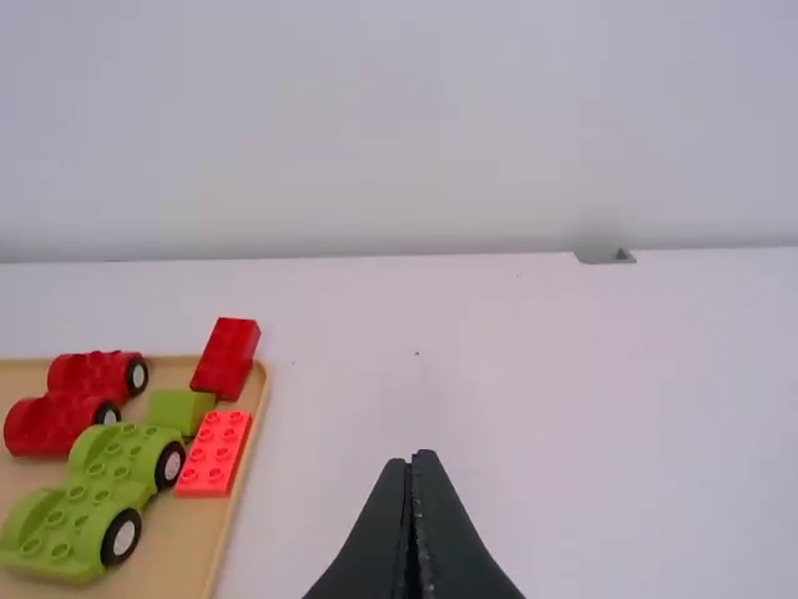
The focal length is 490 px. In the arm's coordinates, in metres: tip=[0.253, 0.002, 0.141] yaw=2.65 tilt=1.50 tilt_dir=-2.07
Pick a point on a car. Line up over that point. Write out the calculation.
Car: pixel (70, 530)
Where the gripper would land: below the image
Offset right in the image: about -0.177 m
Offset up in the image: about 0.093 m
Image right, in the arm's axes = (cos(yaw), sin(yaw)) = (cos(2.65), sin(2.65)) = (-0.882, 0.472)
Image up, in the arm's axes = (-sin(yaw), cos(yaw)) = (-0.472, -0.882)
Move = offset right * image right + offset up * image up = -0.177 * (-0.882, 0.472) + 0.093 * (-0.472, -0.882) = (0.112, -0.166) m
New position = tip + move = (0.253, 0.002) + (0.112, -0.166) = (0.365, -0.164) m
Length of the move = sqrt(0.112^2 + (-0.166)^2) = 0.200 m
Lined up to begin with (within 0.02 m)? 0.200 >= 0.02, so no
